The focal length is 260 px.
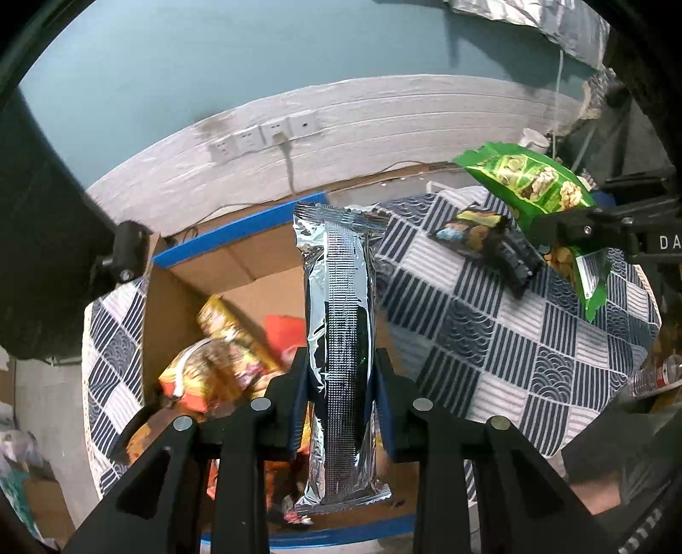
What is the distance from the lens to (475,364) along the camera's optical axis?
10.34 inches

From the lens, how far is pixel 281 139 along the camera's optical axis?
68.9 centimetres

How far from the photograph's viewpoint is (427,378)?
25.4cm

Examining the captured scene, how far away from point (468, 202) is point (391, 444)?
39.1 cm

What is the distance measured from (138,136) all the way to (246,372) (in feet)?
2.56

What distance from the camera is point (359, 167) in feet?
2.82

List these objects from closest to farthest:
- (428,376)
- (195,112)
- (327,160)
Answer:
(428,376) → (195,112) → (327,160)

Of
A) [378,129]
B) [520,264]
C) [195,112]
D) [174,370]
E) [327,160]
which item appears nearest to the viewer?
[174,370]

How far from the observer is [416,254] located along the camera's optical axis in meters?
0.33

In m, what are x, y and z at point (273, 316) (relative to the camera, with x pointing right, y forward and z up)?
(-0.075, 0.292, -0.033)

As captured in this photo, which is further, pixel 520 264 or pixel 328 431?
pixel 520 264

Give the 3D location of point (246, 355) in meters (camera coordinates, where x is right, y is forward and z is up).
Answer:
(-0.085, 0.222, -0.062)

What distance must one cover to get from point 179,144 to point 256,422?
2.722ft

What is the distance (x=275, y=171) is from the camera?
2.599 ft

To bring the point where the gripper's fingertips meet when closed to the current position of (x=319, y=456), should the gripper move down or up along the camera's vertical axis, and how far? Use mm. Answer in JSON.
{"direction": "down", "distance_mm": 36}

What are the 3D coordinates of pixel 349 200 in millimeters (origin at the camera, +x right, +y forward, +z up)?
(36, 893, 306)

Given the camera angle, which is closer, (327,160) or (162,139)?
(162,139)

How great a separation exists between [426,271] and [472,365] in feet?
0.43

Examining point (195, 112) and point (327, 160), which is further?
point (327, 160)

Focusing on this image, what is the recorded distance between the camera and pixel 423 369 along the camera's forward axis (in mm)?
259

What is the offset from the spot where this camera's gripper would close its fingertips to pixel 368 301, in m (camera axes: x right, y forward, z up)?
(0.013, -0.022, 0.029)

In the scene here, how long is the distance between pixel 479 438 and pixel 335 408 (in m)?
0.06

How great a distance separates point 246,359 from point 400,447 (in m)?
0.19

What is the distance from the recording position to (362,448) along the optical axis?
0.316 feet

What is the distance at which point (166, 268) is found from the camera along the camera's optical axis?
0.27m

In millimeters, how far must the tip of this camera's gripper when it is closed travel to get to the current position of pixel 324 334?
32

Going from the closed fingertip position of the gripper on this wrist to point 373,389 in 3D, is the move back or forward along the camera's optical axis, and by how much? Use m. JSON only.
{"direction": "back", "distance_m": 0.028}
